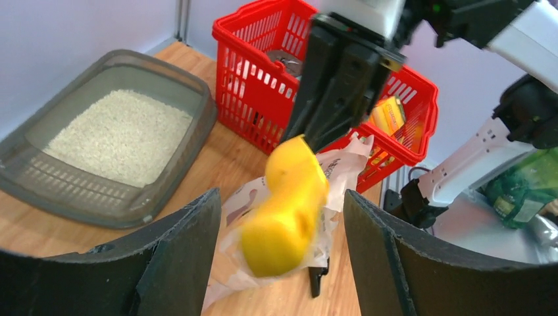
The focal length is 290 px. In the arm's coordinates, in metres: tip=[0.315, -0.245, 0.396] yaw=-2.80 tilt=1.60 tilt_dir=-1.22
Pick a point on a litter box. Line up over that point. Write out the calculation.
Litter box: at (99, 200)
Going straight down, the gripper lands at: (281, 193)
Gap right in the picture ~ -0.193 m
Gap up in the picture ~ 0.145 m (measured in the arm's xy plane; from this camera angle, the point appears below the landing spot)
Picture right, in the arm's axes = (cos(yaw), sin(yaw)) = (cos(-2.80), sin(-2.80)) = (-0.942, -0.335)
Picture up, in the arm's axes = (-sin(yaw), cos(yaw)) = (0.335, -0.942)
Move = gap right * picture right + gap up * picture up = -0.193 * (-0.942, -0.335) + 0.145 * (0.335, -0.942) = (0.230, -0.072) m
Target = tip + move = (0.315, -0.245) + (0.230, -0.072) = (0.545, -0.317) m
Distance to move = sqrt(0.230**2 + (-0.072)**2) = 0.241 m
Lined up before moving (within 0.02 m)? 0.241 >= 0.02, so no
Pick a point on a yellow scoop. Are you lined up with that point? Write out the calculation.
Yellow scoop: at (278, 233)
Going straight down, the gripper lands at: (281, 193)
Gap right in the picture ~ -0.012 m
Gap up in the picture ~ -0.039 m
Picture right, in the arm's axes = (cos(yaw), sin(yaw)) = (cos(-2.80), sin(-2.80)) = (-0.942, -0.335)
Picture up, in the arm's axes = (-sin(yaw), cos(yaw)) = (0.335, -0.942)
Move = gap right * picture right + gap up * picture up = -0.012 * (-0.942, -0.335) + (-0.039) * (0.335, -0.942) = (-0.002, 0.041) m
Target = tip + move = (0.315, -0.245) + (-0.002, 0.041) = (0.313, -0.204) m
Distance to move = sqrt((-0.002)**2 + 0.041**2) = 0.041 m
Lined up (within 0.02 m)? 0.041 >= 0.02, so no
